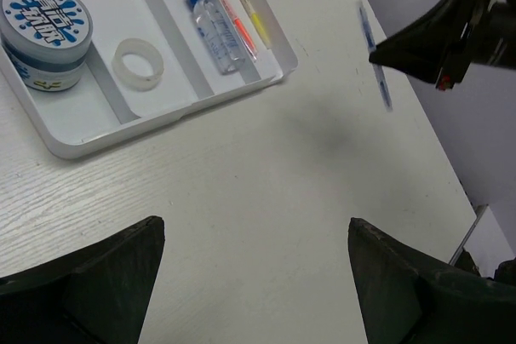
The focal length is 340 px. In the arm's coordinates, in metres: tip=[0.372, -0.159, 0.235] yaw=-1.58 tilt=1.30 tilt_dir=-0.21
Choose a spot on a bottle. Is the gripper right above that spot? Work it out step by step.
Bottle: at (226, 51)
Going straight down, the gripper lands at: (131, 268)
Offset right in the picture: about 0.070 m
Offset up in the picture: about 0.270 m
Picture right, in the arm's axes = (cos(yaw), sin(yaw)) = (cos(-1.58), sin(-1.58)) = (-0.009, -1.000)
Picture up, in the arm's axes = (-sin(yaw), cos(yaw)) = (1.000, -0.009)
Move = offset right * picture right + offset up * picture up = 0.070 * (-0.009, -1.000) + 0.270 * (1.000, -0.009) = (0.269, -0.072) m
New position = tip + move = (0.372, -0.159) + (0.269, -0.072) = (0.641, -0.231) m
Distance to move = sqrt(0.269^2 + (-0.072)^2) = 0.278 m
Lined up (within 0.02 m)? 0.278 >= 0.02, so no
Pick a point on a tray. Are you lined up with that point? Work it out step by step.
Tray: at (80, 120)
Going straight down, the gripper lands at: (131, 268)
Offset right in the picture: about -0.069 m
Offset up in the picture: about 0.135 m
Picture right, in the arm's axes = (cos(yaw), sin(yaw)) = (cos(-1.58), sin(-1.58)) = (-0.009, -1.000)
Picture up, in the arm's axes = (-sin(yaw), cos(yaw)) = (1.000, -0.009)
Move = offset right * picture right + offset up * picture up = -0.069 * (-0.009, -1.000) + 0.135 * (1.000, -0.009) = (0.136, 0.068) m
New position = tip + move = (0.372, -0.159) + (0.136, 0.068) = (0.508, -0.091) m
Distance to move = sqrt(0.136^2 + 0.068^2) = 0.152 m
Lined up (within 0.02 m)? 0.152 >= 0.02, so no
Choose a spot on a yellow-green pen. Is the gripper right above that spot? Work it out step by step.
Yellow-green pen: at (264, 32)
Going straight down, the gripper lands at: (131, 268)
Offset right in the picture: about 0.136 m
Offset up in the picture: about 0.349 m
Picture right, in the arm's axes = (cos(yaw), sin(yaw)) = (cos(-1.58), sin(-1.58)) = (-0.009, -1.000)
Picture up, in the arm's axes = (-sin(yaw), cos(yaw)) = (1.000, -0.009)
Move = offset right * picture right + offset up * picture up = 0.136 * (-0.009, -1.000) + 0.349 * (1.000, -0.009) = (0.348, -0.139) m
New position = tip + move = (0.372, -0.159) + (0.348, -0.139) = (0.720, -0.298) m
Distance to move = sqrt(0.348^2 + (-0.139)^2) = 0.375 m
Lined up (within 0.02 m)? 0.375 >= 0.02, so no
